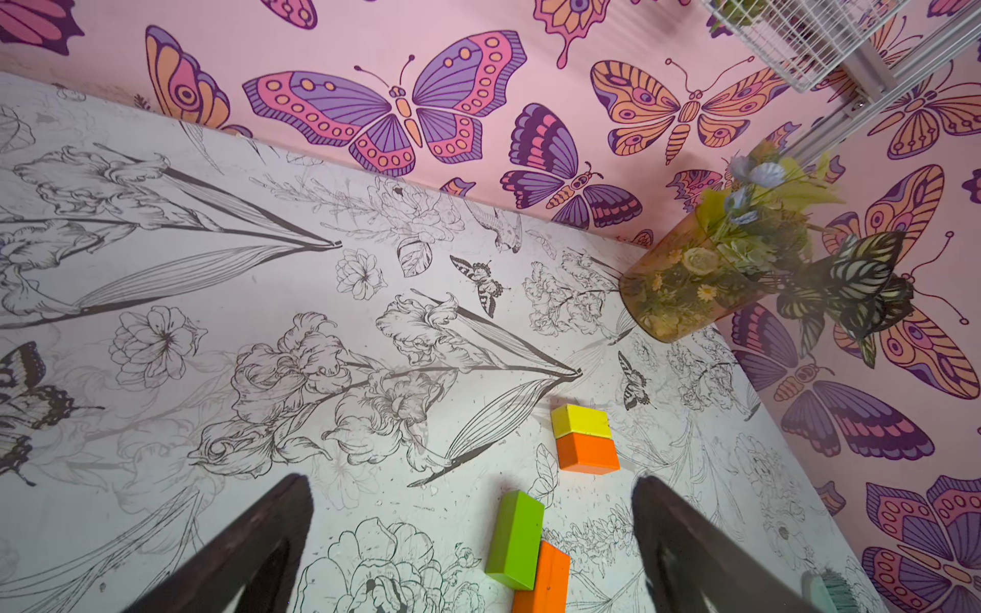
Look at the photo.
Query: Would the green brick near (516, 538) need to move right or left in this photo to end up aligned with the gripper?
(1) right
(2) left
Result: 2
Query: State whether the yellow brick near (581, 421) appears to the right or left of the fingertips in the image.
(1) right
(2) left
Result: 1
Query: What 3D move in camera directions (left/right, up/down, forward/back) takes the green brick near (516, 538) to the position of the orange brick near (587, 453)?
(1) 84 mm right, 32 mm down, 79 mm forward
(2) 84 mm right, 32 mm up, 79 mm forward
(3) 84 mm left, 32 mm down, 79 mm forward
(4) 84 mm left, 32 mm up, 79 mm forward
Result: 2
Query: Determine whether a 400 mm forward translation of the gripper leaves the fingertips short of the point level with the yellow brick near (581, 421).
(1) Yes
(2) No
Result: 2
